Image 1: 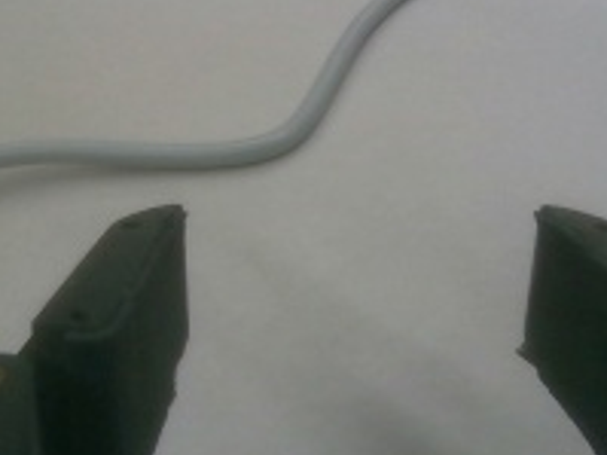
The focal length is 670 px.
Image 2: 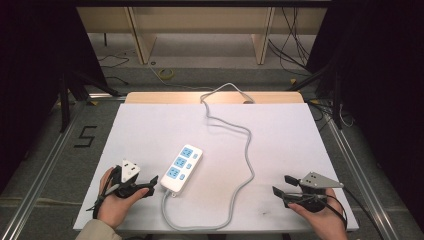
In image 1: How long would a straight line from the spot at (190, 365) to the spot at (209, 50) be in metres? about 0.120 m
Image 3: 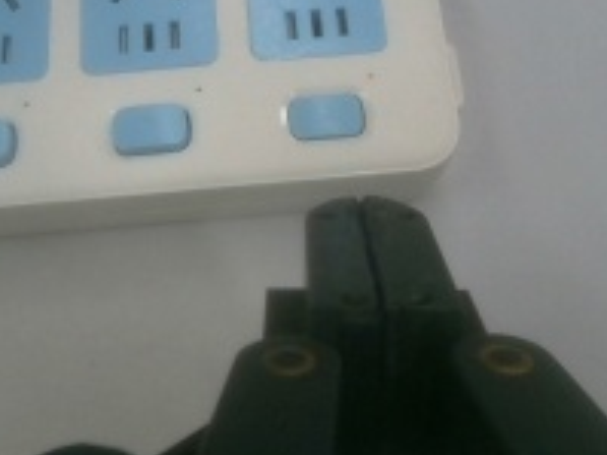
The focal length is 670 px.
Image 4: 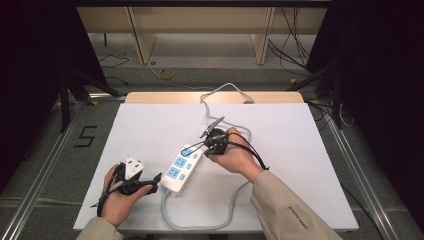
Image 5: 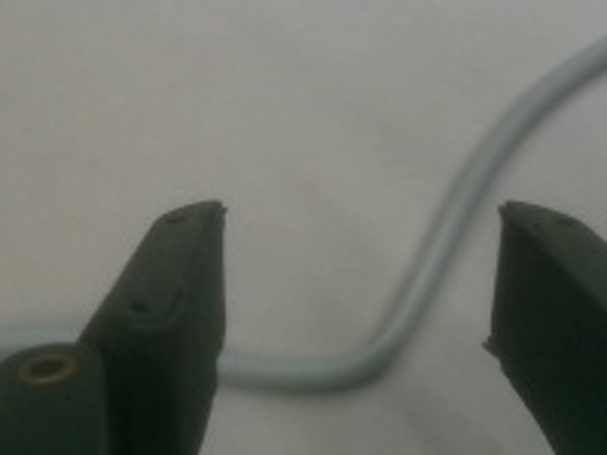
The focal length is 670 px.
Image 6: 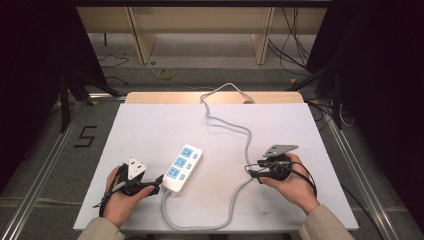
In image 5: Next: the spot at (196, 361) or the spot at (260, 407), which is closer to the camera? the spot at (196, 361)
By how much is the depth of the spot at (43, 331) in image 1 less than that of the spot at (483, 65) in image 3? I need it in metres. 0.126 m
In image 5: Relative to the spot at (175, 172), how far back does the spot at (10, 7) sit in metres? about 0.029 m
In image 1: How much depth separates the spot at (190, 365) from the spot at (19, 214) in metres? about 0.033 m
